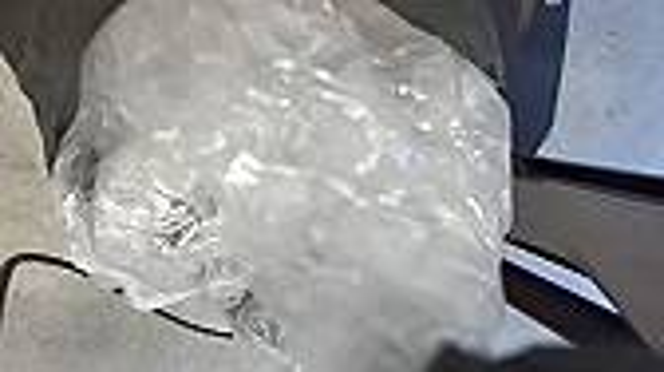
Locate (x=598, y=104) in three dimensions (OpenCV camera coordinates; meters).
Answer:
(0.813, -0.248, 1.091)

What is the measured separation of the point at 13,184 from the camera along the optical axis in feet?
1.984

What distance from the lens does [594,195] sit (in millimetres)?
200

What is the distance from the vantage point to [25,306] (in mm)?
658

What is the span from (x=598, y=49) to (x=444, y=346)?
1.238 meters

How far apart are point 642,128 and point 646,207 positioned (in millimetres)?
1377

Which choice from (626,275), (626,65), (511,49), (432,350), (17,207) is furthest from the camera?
(626,65)

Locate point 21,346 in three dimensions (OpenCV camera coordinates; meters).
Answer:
(-0.582, 0.301, 0.672)

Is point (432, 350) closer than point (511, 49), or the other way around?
point (432, 350)

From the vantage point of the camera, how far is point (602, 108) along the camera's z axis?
110.2 cm

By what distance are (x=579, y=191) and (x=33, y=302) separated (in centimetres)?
85.4

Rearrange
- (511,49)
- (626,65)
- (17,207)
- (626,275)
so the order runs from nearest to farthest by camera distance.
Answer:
(626,275)
(511,49)
(17,207)
(626,65)

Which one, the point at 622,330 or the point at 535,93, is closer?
the point at 622,330

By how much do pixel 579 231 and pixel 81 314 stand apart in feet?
2.684

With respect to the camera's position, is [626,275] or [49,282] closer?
[626,275]

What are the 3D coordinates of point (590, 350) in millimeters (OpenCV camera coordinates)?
(56, 35, 77)

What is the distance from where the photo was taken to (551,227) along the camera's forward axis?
8.76 inches

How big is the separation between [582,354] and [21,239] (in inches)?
32.43

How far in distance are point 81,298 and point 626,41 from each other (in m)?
1.529

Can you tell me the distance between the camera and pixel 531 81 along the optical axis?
531 millimetres

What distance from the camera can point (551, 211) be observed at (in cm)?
21.9

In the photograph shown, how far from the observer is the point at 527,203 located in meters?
0.229

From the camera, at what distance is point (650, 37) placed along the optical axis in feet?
3.554
